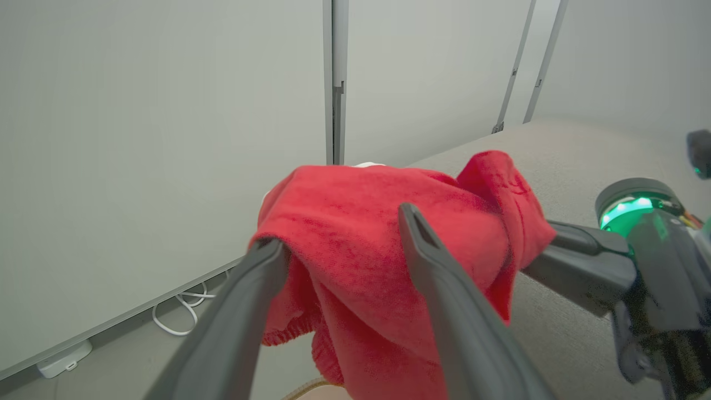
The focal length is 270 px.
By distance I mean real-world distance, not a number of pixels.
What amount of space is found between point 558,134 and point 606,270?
0.869 metres

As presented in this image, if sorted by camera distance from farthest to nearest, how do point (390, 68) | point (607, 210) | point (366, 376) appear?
point (390, 68) → point (607, 210) → point (366, 376)

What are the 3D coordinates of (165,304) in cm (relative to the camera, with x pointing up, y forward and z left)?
(-30.2, 70.6, 50.8)

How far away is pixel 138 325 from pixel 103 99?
54.7 centimetres

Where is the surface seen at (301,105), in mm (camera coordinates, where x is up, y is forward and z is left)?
(221, 697, 140)

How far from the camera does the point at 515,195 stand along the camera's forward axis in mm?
119

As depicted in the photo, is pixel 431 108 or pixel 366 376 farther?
pixel 431 108

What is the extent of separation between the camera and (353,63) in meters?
0.751

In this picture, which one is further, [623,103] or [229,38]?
[623,103]

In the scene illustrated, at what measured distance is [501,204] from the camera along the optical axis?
0.119 m

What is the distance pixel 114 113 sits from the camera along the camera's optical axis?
455 millimetres

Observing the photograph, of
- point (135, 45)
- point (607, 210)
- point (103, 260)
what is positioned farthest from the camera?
point (103, 260)

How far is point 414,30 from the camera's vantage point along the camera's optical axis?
0.839m

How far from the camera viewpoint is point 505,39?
1.191 m

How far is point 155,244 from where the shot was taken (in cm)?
58.6

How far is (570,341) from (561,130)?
2.496 ft

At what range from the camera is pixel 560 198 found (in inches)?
19.39

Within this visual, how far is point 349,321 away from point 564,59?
1573mm

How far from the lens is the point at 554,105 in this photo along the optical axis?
1278 millimetres

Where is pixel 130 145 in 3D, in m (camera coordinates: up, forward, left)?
(0.085, 0.488, 0.416)

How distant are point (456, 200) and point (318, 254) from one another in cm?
7.3

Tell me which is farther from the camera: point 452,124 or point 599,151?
point 452,124
